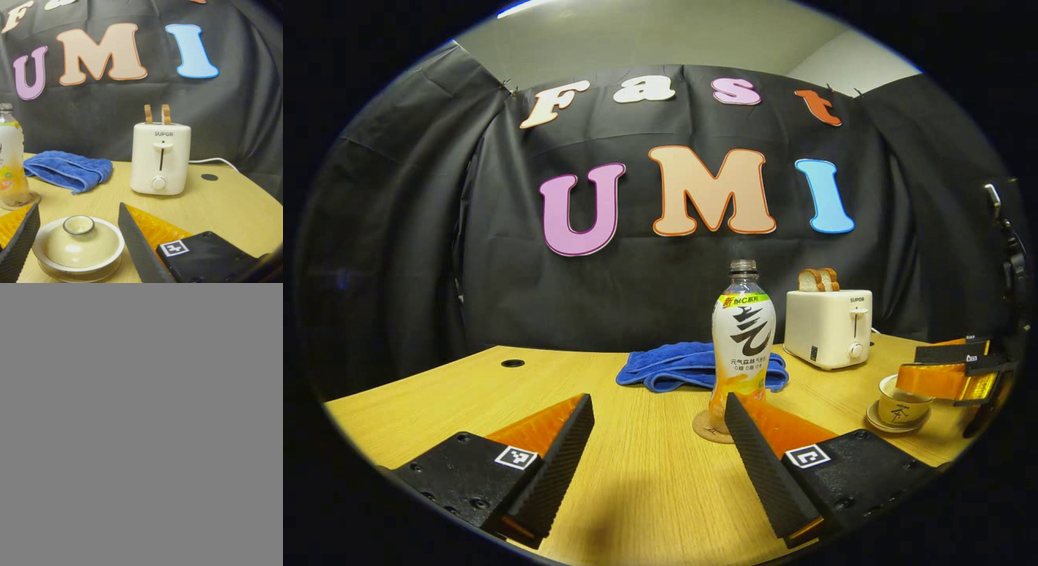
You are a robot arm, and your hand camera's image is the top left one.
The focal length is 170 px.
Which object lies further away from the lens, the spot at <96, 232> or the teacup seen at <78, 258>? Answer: The spot at <96, 232>.
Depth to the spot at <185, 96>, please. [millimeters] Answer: 664 millimeters.
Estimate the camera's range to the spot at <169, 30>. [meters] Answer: 0.611 meters.
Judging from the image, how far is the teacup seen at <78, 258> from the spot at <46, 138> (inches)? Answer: 30.8 inches.
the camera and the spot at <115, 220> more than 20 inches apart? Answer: No.
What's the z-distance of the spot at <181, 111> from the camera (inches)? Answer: 26.5 inches.
